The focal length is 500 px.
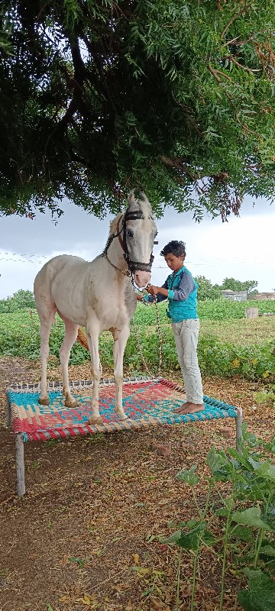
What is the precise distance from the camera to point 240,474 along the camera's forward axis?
7.89ft

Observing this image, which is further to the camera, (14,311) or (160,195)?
(14,311)

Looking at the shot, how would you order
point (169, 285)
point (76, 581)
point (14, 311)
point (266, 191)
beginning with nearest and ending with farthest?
point (76, 581) → point (266, 191) → point (169, 285) → point (14, 311)

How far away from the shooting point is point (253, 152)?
311 centimetres

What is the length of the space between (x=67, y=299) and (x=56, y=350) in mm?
6143

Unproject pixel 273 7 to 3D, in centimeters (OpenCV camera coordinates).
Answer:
(69, -152, 257)

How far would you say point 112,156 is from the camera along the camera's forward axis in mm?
3682

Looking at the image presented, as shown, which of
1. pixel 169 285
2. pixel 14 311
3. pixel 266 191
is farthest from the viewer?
pixel 14 311

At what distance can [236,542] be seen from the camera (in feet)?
9.83

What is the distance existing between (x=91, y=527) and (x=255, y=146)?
2661 mm

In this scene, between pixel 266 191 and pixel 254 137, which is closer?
pixel 254 137

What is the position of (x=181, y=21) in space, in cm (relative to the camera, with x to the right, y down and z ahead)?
(21, -136, 241)

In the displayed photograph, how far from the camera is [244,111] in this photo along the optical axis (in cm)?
259

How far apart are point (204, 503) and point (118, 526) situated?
68cm

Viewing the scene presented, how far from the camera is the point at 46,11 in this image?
3014 millimetres

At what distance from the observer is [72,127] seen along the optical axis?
13.9 feet

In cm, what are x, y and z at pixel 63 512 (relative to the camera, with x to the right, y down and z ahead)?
(-53, 150, 365)

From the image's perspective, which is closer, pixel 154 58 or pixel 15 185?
pixel 154 58

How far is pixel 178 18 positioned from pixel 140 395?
4003 millimetres

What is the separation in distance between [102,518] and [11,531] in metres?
0.62

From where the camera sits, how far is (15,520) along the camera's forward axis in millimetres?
3568

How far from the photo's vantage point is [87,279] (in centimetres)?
443

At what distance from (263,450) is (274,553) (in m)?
2.82
